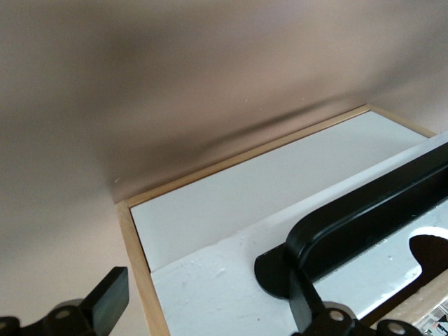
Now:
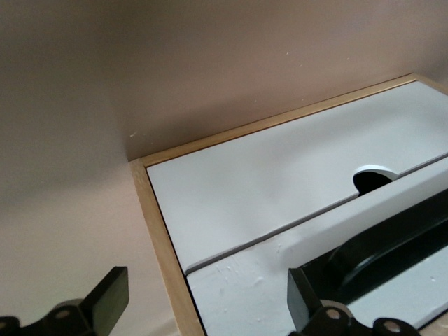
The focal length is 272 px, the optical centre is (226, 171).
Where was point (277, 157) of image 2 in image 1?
[245, 190]
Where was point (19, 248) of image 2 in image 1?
[17, 290]
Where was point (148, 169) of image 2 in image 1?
[132, 209]
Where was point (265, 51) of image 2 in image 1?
[225, 101]
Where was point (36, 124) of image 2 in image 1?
[32, 178]
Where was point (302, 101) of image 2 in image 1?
[267, 137]
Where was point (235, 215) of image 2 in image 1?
[207, 245]
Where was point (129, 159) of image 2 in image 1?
[115, 202]
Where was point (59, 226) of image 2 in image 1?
[54, 266]
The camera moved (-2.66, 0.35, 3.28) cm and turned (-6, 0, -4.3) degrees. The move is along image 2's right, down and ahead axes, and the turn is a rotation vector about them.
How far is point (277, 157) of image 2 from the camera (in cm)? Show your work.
In image 1: (245, 190)
Lens distortion: small
Corrected for the turn = (245, 190) rotated by (6, 0, 4.3) degrees = (245, 163)
Disparity in x = 245 - 277 = -32 px
Pixels from centre = 245 - 226 = 19 px
Depth = (focal length × move right - pixels from centre × move ahead) / disparity = (272 × (-2.66) - 19 × 3.28) / (-32) = (-723.52 - 62.32) / (-32) = -785.84 / (-32) = 24.6 cm
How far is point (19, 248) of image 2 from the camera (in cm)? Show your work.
In image 1: (17, 290)
Lens distortion: small
Corrected for the turn = (17, 290) rotated by (6, 0, 4.3) degrees = (18, 242)
Disparity in y = 242 - 248 = -6 px, too small to triangulate
Estimated depth ≈ 24.4 cm
